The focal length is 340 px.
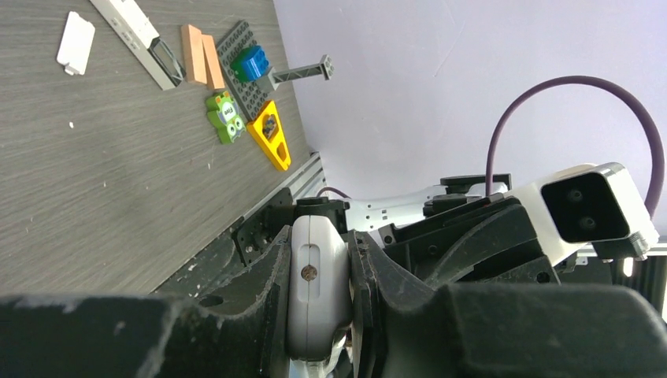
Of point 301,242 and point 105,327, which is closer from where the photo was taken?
point 105,327

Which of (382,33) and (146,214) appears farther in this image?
(382,33)

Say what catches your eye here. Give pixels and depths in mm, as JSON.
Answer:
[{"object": "small white cover", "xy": [75, 42], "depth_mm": 322}]

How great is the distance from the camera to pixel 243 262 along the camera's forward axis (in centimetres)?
53.6

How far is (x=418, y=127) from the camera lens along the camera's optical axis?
775 mm

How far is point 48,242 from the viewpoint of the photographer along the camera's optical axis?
0.942 ft

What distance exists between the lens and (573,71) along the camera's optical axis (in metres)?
0.654

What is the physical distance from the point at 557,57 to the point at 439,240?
2.080 feet

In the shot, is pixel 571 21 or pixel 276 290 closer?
pixel 276 290

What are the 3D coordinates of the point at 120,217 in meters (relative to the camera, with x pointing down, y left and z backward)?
(0.030, 0.221, -0.350)

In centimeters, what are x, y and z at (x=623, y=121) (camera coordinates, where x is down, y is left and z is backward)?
(-13.4, -57.5, -66.8)

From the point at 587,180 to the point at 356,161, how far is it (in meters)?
0.661

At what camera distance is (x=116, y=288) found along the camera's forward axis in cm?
33.9

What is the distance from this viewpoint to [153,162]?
15.53 inches

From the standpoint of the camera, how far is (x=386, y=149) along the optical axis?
81.6 centimetres

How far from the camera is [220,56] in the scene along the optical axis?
1.688 feet

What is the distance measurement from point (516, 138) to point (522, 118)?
4.5 centimetres

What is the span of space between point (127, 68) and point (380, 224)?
1.320ft
